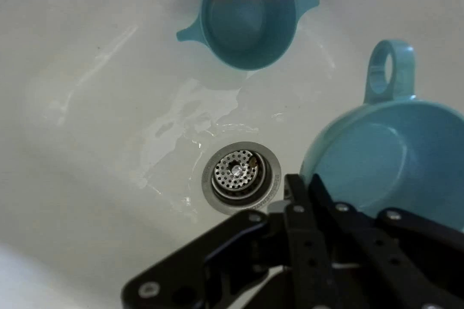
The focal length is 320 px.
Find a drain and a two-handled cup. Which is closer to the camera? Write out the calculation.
Drain: at (239, 173), depth ≈ 43.7 cm
Two-handled cup: at (248, 32), depth ≈ 36.0 cm
Comparison: 36.0 < 43.7
Answer: two-handled cup
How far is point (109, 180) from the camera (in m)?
0.39
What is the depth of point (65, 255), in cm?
28.6
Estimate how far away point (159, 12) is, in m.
0.33
